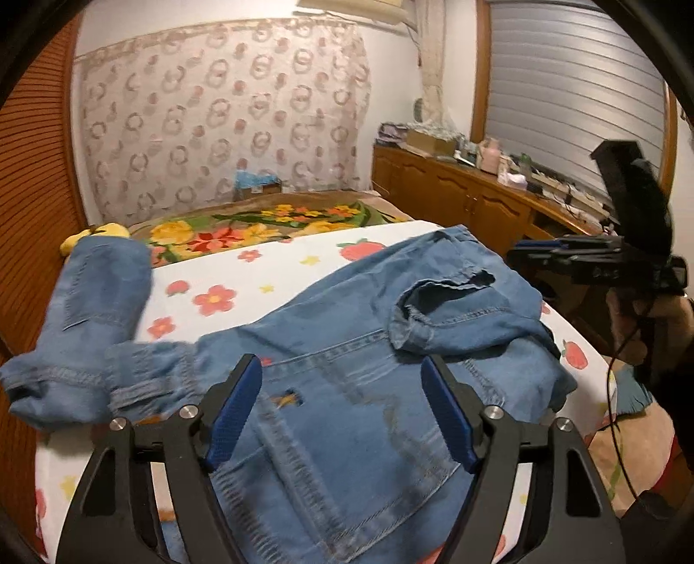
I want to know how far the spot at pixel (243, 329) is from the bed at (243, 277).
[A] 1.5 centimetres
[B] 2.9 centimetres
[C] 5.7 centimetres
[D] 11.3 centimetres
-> D
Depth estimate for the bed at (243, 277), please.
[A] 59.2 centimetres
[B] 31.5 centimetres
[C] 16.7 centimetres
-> B
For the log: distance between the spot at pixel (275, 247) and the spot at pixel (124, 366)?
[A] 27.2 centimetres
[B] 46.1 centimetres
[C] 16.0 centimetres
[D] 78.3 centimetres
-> A
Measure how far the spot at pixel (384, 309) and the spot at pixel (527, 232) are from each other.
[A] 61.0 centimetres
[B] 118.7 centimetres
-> B
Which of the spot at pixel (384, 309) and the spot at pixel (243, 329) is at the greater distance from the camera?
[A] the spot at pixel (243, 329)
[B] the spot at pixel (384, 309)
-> B
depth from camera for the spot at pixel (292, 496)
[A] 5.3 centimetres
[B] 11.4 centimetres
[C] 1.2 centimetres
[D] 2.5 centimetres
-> B
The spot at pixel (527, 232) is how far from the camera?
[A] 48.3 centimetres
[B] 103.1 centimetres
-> B
